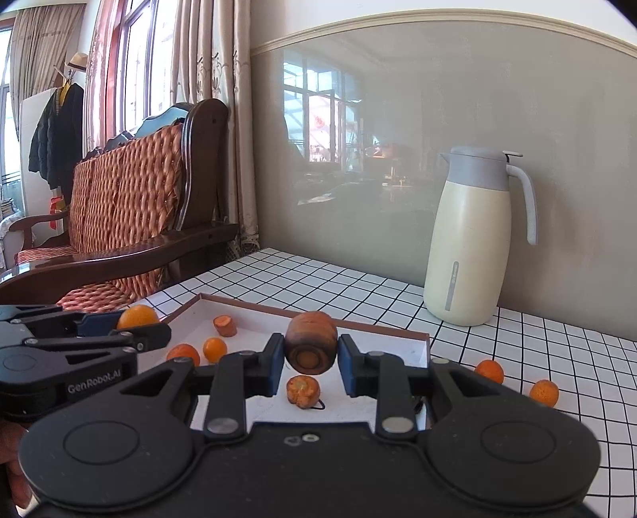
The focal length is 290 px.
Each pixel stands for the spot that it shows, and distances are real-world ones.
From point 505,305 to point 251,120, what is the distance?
74.3cm

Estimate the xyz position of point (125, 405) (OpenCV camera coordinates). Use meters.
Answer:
(-0.045, 0.032, 0.056)

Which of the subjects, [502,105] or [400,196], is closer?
[502,105]

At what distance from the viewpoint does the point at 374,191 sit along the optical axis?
23.87 inches

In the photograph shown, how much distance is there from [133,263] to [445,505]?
0.64 m

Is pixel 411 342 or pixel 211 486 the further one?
pixel 411 342

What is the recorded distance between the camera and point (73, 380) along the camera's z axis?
0.294 ft

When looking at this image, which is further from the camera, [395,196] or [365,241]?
[365,241]

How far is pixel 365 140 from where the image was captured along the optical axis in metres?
0.58

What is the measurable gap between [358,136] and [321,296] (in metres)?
0.35

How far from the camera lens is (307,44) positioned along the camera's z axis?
0.57 meters

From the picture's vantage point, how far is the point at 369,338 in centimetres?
36.7

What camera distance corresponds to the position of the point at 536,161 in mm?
389

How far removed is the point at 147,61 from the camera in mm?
1131

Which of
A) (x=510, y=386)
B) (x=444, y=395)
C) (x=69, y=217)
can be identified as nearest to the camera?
(x=444, y=395)

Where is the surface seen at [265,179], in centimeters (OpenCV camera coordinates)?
(-12.4, -24.8, 77.6)

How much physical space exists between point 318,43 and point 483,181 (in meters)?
0.51

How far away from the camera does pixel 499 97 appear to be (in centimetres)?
38.9

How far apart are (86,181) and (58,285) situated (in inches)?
51.78

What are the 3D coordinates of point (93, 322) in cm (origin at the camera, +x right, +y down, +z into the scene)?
(-16.0, 3.8, 17.4)

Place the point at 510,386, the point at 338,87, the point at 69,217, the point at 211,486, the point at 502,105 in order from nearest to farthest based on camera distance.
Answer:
1. the point at 211,486
2. the point at 510,386
3. the point at 502,105
4. the point at 338,87
5. the point at 69,217

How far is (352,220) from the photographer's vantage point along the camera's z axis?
660mm

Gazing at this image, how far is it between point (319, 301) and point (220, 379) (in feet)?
1.46
